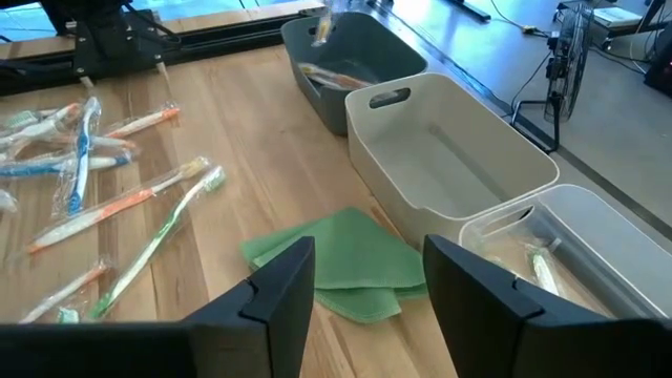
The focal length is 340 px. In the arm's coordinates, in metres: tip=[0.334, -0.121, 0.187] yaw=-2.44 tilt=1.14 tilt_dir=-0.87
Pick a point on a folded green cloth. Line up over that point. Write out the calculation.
Folded green cloth: at (336, 261)
Going straight down, the gripper lands: below the image
Error right in the image ≈ -0.018 m
Error up in the image ≈ 0.107 m
Image right, in the arm's axes = (cos(yaw), sin(yaw)) = (cos(-2.44), sin(-2.44)) = (-0.764, -0.645)
Image up, in the arm's axes = (-sin(yaw), cos(yaw)) = (0.645, -0.764)
Move = error right * image right + error up * image up = -0.018 * (-0.764, -0.645) + 0.107 * (0.645, -0.764) = (0.083, -0.070) m
New position = tip + move = (0.334, -0.121) + (0.083, -0.070) = (0.417, -0.191) m
Distance to move = sqrt(0.083^2 + (-0.070)^2) = 0.109 m
Lined up before the move (within 0.02 m)? 0.109 >= 0.02, so no
